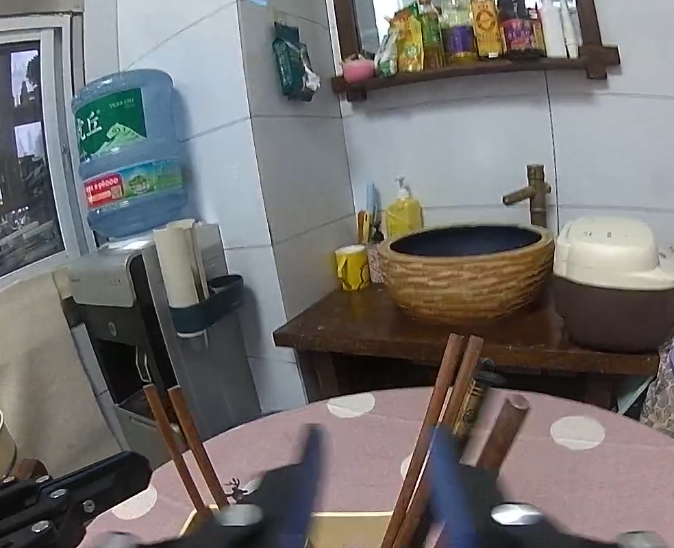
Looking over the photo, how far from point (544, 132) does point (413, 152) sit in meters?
0.365

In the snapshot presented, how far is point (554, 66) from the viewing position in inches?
32.50

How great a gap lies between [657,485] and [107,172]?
1084 millimetres

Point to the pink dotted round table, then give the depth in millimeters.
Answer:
(666, 457), 333 millimeters

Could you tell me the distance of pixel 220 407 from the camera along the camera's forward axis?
1.011m

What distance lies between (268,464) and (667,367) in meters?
0.645

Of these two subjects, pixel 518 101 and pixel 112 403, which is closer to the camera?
pixel 518 101

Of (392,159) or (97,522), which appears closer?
(97,522)

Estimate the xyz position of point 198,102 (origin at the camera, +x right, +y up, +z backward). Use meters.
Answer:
(-0.343, 0.425, -0.936)

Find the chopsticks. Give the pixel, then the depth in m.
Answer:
(407, 482), 0.195 m

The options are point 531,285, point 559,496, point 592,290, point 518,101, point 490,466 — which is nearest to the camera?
point 490,466

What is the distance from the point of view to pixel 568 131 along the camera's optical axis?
90.7 cm

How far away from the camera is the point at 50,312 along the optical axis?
912 millimetres

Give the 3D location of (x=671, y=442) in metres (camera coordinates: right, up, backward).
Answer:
(0.394, -0.187, -0.351)

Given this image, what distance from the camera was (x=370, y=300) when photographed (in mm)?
1026

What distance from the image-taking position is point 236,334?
1.074 metres

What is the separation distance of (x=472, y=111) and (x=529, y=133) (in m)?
0.162

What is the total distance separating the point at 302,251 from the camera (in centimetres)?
104.7

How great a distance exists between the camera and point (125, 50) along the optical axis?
3.368 ft
